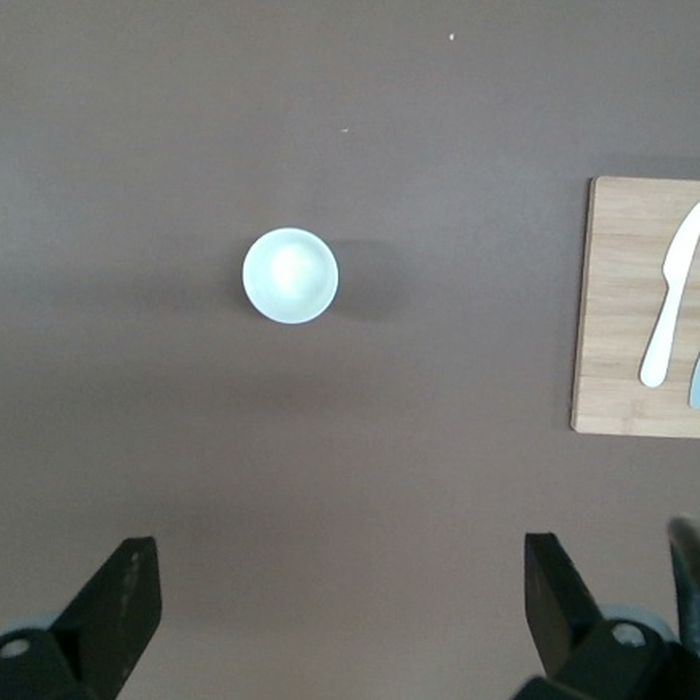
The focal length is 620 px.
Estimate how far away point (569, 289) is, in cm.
57.8
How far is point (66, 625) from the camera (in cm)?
11.4
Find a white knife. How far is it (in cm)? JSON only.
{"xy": [686, 239], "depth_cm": 55.8}
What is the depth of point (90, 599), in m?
0.119
